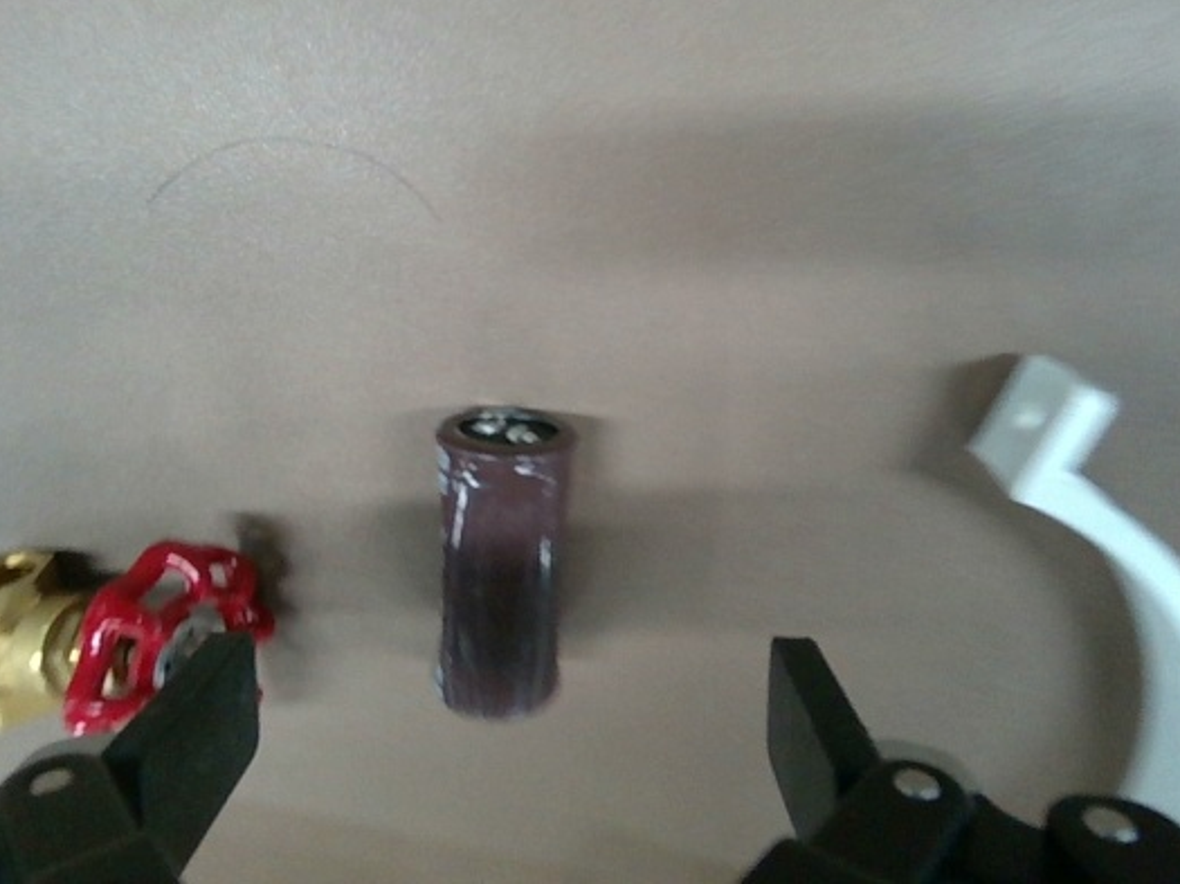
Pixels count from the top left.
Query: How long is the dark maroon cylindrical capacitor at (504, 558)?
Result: 2.6 in.
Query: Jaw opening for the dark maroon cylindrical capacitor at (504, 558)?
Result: 1.0 in.
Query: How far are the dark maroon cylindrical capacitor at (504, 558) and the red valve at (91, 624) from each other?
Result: 3.2 in.
